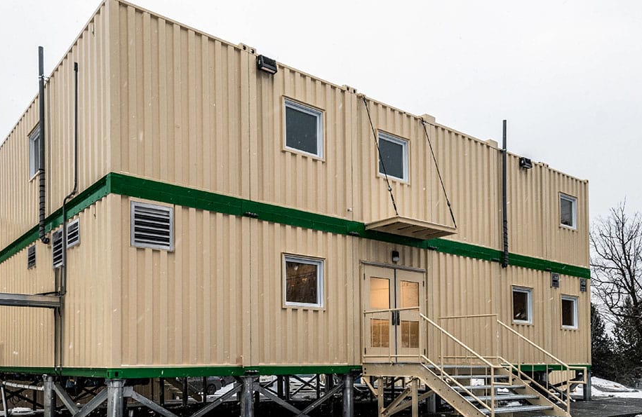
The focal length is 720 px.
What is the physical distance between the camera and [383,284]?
529 inches

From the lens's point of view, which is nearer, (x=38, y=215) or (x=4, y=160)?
(x=38, y=215)

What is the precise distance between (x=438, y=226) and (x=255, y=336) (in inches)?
165

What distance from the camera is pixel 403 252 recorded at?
13891 mm

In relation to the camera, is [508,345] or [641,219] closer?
[508,345]

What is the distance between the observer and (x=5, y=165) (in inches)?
617

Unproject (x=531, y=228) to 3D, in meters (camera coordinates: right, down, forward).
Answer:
(5.07, 0.47, 17.31)

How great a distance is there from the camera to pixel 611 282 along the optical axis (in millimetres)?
31877

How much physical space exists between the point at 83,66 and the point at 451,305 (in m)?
8.32

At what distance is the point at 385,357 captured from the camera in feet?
42.1

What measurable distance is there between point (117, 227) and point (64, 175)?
8.51 ft

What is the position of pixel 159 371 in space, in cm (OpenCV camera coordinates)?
(-222, 225, 987)

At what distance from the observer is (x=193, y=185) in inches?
422

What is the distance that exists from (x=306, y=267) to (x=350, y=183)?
1.86m

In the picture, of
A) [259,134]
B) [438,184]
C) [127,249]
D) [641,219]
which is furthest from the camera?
[641,219]

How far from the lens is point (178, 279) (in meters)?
10.3

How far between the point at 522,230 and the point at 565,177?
282cm

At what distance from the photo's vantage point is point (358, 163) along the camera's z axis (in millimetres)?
13296

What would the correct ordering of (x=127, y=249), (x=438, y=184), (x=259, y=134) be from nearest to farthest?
(x=127, y=249)
(x=259, y=134)
(x=438, y=184)

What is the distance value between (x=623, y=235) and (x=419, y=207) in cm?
2210

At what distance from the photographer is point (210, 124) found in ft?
36.4

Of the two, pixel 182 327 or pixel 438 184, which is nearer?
pixel 182 327

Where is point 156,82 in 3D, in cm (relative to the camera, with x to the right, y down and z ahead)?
(-240, -183, 1056)
